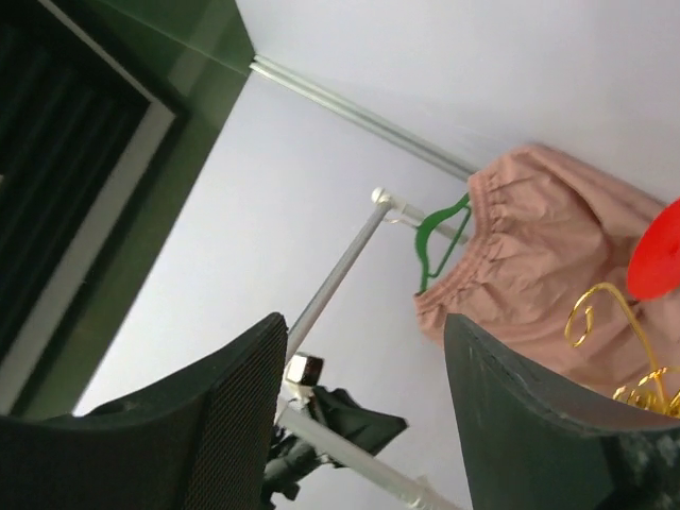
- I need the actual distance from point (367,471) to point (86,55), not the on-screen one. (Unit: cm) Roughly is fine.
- about 210 cm
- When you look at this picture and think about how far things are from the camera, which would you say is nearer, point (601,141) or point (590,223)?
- point (601,141)
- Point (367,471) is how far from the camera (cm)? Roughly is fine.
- about 44 cm
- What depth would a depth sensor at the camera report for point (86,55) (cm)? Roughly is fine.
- about 194 cm
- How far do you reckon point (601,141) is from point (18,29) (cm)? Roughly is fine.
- about 197 cm
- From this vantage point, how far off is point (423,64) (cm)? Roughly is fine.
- about 67 cm
